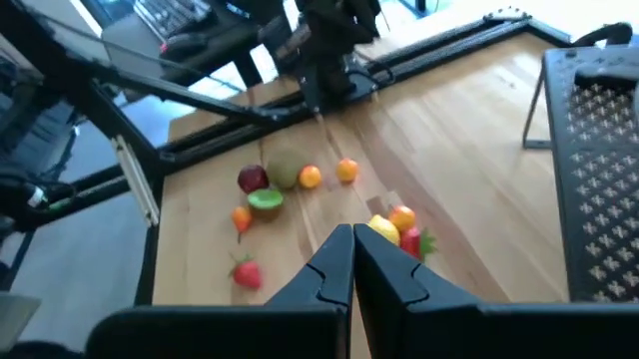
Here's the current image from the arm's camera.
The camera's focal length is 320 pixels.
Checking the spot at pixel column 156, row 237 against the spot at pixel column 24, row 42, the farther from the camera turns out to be the spot at pixel column 156, row 237.
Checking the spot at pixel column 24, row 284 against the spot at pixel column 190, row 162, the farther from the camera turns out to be the spot at pixel column 24, row 284.
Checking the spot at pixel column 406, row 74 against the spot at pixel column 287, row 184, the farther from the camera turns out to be the spot at pixel column 406, row 74.
